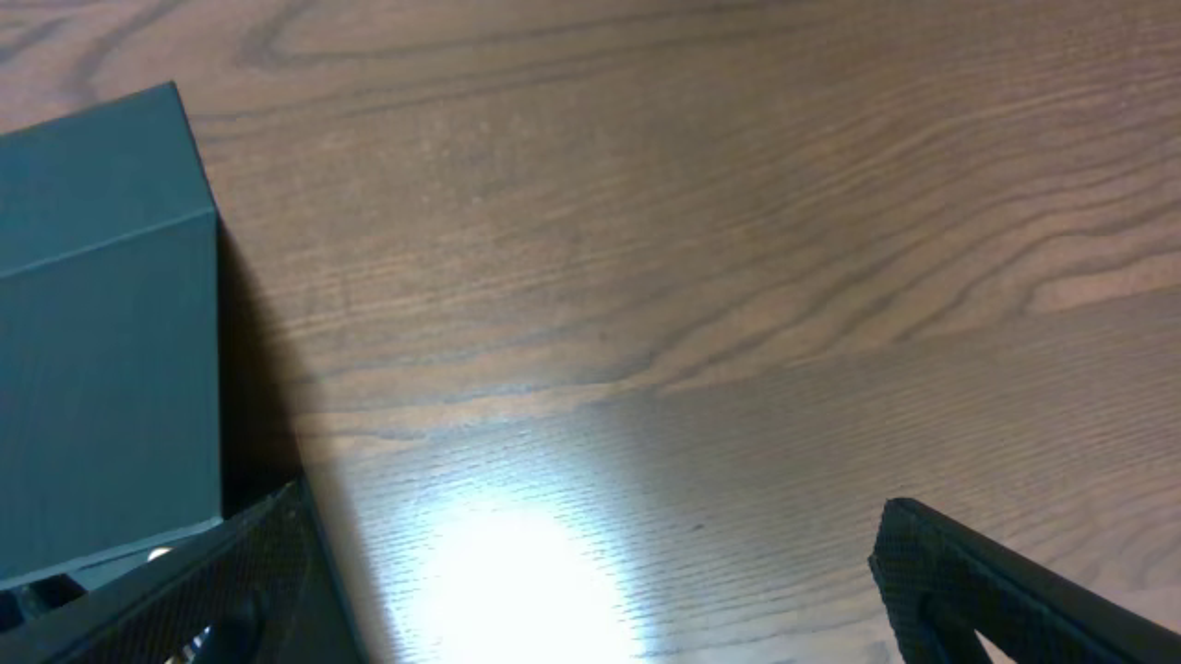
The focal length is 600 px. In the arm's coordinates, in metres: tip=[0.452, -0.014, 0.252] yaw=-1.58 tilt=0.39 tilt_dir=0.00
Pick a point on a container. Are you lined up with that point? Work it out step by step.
Container: at (100, 332)
Where the gripper would land: (589, 372)
Gap right in the picture ≈ -0.272 m
Gap up in the picture ≈ 0.024 m
Picture right, in the arm's axes = (cos(yaw), sin(yaw)) = (cos(-1.58), sin(-1.58)) = (-0.009, -1.000)
Picture up, in the arm's axes = (-sin(yaw), cos(yaw)) = (1.000, -0.009)
Move = gap right · picture right + gap up · picture up = -0.272 · (-0.009, -1.000) + 0.024 · (1.000, -0.009) = (0.026, 0.272) m
New position = tip + move = (0.452, -0.014) + (0.026, 0.272) = (0.478, 0.258) m
Distance to move = √(0.026² + 0.272²) = 0.273 m
Lined up (within 0.02 m)? 0.273 ≥ 0.02, so no
